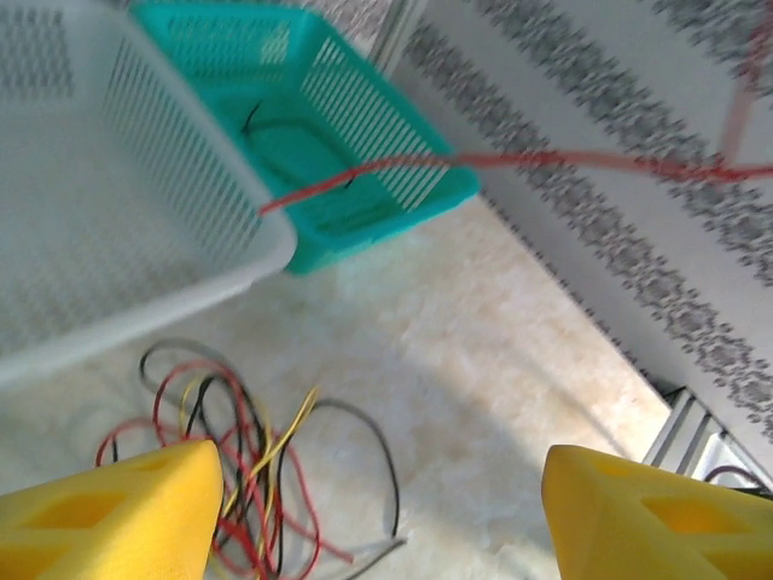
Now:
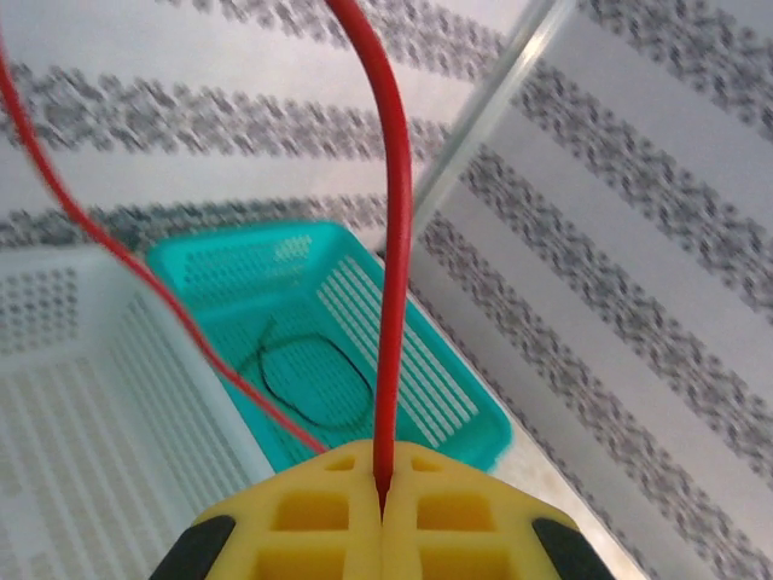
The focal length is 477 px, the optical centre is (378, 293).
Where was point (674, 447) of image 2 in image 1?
[639, 219]
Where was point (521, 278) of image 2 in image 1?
[501, 74]
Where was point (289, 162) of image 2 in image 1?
out of view
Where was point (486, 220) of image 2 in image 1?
[467, 17]
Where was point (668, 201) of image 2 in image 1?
out of view
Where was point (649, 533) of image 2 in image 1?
[614, 306]
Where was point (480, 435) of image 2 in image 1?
[450, 190]
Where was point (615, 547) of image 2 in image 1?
[579, 311]
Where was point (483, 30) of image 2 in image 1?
out of view
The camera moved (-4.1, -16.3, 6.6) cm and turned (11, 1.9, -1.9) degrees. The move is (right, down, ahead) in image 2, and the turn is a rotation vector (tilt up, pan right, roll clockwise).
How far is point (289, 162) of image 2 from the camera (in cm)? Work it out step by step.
In image 1: out of view, so can't triangulate
Depth: about 56.3 cm
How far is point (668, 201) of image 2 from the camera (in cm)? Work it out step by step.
In image 1: out of view, so can't triangulate
Depth: about 56.5 cm
